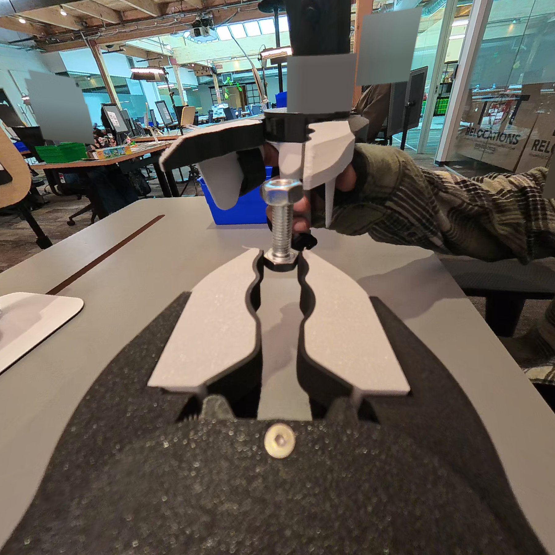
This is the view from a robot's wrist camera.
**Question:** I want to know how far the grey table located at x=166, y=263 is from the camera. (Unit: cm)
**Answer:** Approximately 44.0 cm.

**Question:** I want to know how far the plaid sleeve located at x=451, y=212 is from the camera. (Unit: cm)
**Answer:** Approximately 29.4 cm.

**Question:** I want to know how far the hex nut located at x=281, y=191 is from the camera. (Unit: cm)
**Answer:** Approximately 10.5 cm.

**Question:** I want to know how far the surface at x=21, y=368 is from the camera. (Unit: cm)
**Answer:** Approximately 27.7 cm.

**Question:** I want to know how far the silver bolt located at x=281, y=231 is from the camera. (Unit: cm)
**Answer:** Approximately 11.9 cm.

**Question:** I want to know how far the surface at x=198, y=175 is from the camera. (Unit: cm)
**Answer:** Approximately 383.0 cm.

